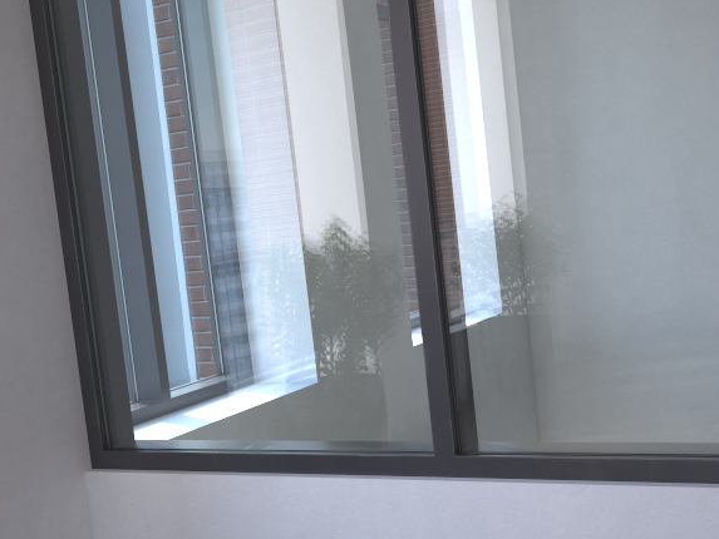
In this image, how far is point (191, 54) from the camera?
3.28 metres

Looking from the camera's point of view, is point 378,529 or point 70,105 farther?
point 70,105

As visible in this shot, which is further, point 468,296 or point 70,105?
point 70,105

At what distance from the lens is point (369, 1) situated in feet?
9.85

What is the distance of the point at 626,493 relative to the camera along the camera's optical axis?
8.97 ft

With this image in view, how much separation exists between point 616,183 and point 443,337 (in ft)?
1.95

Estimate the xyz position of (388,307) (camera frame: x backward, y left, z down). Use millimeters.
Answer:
(-3058, -78, 105)

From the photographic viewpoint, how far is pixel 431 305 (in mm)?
2972

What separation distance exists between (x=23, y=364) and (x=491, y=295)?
146 centimetres

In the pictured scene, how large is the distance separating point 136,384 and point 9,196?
0.71 meters

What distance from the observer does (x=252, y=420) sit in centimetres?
330

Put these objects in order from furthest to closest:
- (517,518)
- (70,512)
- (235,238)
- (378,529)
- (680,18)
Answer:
(70,512) → (235,238) → (378,529) → (517,518) → (680,18)

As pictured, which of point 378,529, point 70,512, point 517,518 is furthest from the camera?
point 70,512

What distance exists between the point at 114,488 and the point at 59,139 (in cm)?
113

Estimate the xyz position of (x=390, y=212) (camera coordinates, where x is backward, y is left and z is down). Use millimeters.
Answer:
(-3028, -83, -152)

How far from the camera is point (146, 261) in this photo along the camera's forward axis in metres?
3.43

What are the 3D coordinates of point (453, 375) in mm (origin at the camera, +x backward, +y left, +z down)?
(-2986, -250, 284)

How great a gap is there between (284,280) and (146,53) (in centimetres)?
82

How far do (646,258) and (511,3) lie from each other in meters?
0.71

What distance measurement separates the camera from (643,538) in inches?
107

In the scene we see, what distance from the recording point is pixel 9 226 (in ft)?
11.0

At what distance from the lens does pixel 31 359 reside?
340cm

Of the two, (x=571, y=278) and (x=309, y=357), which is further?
(x=309, y=357)
